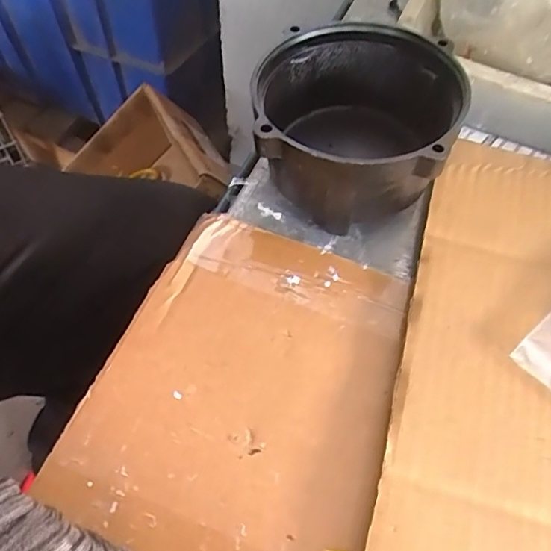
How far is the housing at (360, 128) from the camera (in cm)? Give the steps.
Edge pixels: (251, 102), (471, 102)
Actual size ≈ 14.6 cm
Apparent size = 471 - 251 = 220 px
Focal length ≈ 530 px
Distance from the camera = focal length * actual size / apparent size = 530 * 14.6 / 220 = 35.2 cm
